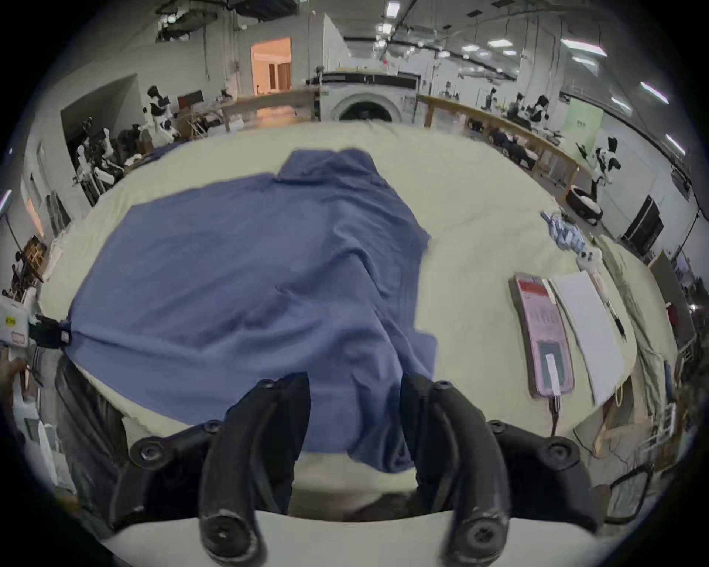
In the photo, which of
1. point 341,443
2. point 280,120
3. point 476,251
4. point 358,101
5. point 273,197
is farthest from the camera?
point 280,120

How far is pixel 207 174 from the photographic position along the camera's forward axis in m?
0.397

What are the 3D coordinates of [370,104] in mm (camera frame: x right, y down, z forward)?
(102, -1102, 984)

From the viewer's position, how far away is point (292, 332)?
0.578 feet

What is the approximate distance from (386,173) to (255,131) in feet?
2.414

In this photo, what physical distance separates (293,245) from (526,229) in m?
0.420

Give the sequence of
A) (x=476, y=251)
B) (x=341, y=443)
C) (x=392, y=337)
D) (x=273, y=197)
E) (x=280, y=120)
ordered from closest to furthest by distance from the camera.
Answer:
(x=341, y=443)
(x=392, y=337)
(x=476, y=251)
(x=273, y=197)
(x=280, y=120)

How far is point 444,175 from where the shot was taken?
0.401m

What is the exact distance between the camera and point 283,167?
1.095 ft

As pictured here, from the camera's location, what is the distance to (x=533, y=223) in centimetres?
33.2

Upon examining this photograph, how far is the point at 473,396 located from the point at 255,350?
19.8cm

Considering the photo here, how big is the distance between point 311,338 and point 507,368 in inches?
7.63

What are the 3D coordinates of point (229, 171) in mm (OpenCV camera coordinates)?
(-296, -267, 397)

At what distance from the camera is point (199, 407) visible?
0.424ft

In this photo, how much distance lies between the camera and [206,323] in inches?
6.98

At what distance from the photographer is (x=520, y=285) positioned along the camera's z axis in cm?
22.0

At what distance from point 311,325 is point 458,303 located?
0.500ft

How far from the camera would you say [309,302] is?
0.196m

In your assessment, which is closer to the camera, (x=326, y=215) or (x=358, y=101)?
(x=326, y=215)

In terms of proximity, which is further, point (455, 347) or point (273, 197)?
point (273, 197)

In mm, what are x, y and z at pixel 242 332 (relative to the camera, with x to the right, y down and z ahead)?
(-102, 45, 171)

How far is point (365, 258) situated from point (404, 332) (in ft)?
0.281

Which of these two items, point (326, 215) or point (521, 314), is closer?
point (521, 314)
